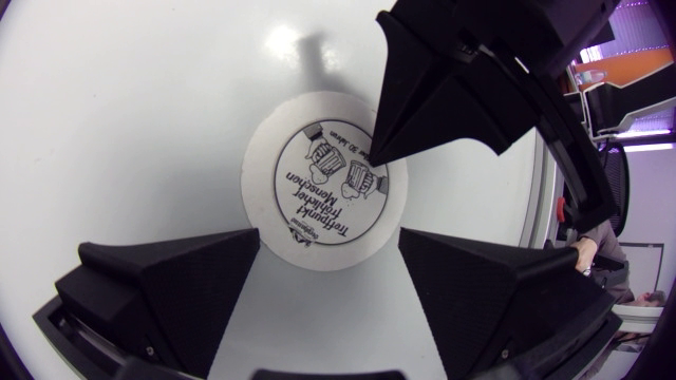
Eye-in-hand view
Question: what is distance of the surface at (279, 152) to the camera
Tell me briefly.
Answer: 0.121 metres, roughly.

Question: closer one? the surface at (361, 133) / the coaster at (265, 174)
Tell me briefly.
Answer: The coaster at (265, 174), by the look of it.

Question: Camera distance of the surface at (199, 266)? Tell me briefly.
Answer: Around 0.062 metres.

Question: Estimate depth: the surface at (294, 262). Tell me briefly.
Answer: Roughly 0.122 metres.

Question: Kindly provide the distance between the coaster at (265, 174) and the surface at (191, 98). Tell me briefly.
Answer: Best guess: 0.056 metres.

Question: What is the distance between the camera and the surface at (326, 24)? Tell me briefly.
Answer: Estimated at 0.134 metres.

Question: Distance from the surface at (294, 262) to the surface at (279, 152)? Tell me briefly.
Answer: ~0.059 metres

